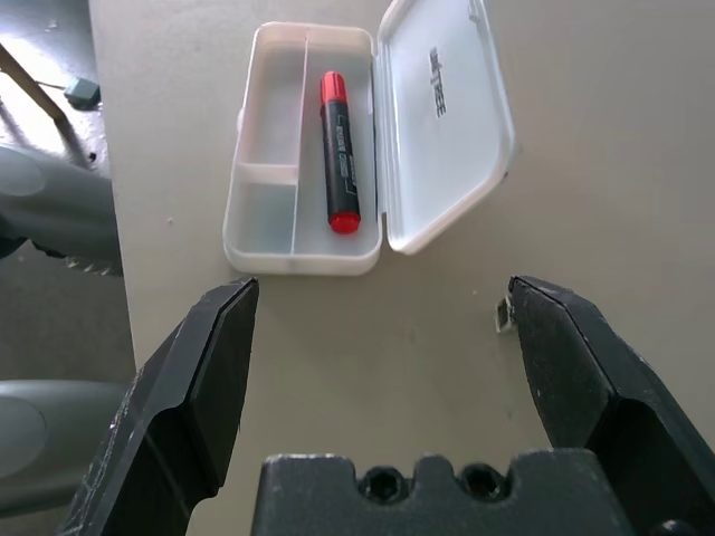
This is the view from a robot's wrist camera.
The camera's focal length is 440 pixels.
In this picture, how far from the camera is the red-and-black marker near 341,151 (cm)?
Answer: approx. 26.9 cm
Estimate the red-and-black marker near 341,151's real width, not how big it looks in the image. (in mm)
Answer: approx. 17 mm
